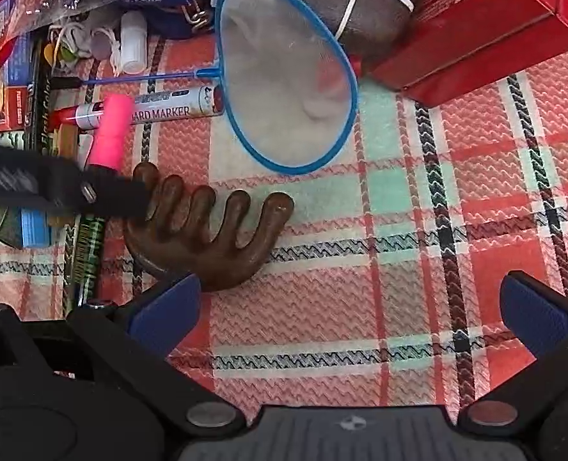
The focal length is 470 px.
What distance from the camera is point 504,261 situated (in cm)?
19.5

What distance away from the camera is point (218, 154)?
0.25 metres

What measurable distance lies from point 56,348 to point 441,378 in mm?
154

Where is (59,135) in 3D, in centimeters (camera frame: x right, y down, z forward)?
(-13.9, -5.3, 26.8)

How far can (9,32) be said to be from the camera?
0.22 m

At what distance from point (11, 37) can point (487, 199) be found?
26.3 cm

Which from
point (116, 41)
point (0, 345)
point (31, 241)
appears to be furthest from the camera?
point (116, 41)

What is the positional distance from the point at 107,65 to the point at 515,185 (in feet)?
0.87

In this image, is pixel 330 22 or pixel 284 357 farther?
pixel 284 357

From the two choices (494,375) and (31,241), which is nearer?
(494,375)

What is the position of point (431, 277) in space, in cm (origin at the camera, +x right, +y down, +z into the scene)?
(6.4, 2.2, 20.3)

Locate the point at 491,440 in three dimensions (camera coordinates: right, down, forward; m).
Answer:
(0.025, 0.028, 0.053)

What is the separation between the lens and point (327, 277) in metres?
0.22

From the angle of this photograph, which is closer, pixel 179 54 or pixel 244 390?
pixel 244 390

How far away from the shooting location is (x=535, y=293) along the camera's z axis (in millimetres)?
106

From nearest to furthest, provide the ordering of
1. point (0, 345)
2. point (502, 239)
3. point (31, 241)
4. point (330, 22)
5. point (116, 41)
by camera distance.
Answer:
point (0, 345), point (330, 22), point (502, 239), point (31, 241), point (116, 41)

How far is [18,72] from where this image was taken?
27.4 cm

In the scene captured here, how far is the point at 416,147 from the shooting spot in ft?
0.73

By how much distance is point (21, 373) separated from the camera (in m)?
0.07

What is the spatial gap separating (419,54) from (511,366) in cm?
14.0

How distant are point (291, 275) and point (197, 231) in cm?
5.3

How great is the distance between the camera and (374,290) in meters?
0.21

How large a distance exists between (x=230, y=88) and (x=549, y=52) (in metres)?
0.16
